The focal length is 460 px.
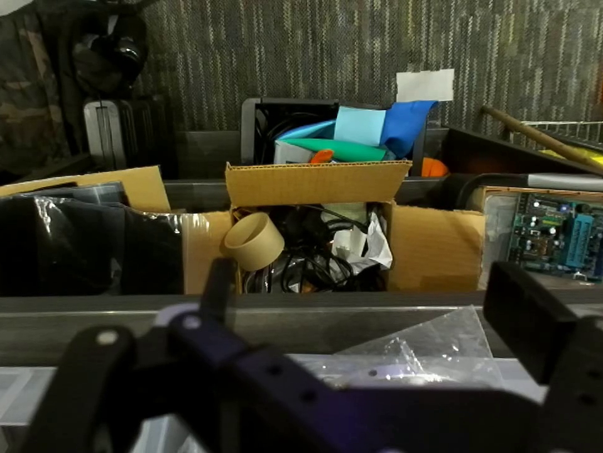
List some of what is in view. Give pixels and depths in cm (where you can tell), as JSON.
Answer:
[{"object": "open cardboard box", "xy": [435, 248], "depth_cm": 59.2}, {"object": "clear plastic bag", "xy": [441, 340]}]

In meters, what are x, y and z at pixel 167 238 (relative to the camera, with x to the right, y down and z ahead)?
(-0.167, 0.015, 0.566)

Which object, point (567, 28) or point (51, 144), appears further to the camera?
point (567, 28)

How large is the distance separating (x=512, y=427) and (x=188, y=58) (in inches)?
46.18

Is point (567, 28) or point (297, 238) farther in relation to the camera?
point (567, 28)

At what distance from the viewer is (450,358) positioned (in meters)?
0.250

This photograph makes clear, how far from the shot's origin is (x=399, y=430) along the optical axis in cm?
7.6

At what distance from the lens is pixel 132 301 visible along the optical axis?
1.116 ft

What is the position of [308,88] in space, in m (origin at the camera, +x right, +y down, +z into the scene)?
(0.016, -0.347, 1.161)

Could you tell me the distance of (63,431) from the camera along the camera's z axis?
0.254ft

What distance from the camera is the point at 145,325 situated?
1.076 feet

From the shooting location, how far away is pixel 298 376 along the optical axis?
88 mm

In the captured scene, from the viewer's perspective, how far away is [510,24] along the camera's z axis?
3.692 feet

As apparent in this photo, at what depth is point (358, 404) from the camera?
0.080 meters

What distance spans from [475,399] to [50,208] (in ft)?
1.907

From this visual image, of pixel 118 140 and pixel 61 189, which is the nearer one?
pixel 61 189

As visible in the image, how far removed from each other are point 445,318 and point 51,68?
90.9cm

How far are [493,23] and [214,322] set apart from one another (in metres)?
1.226
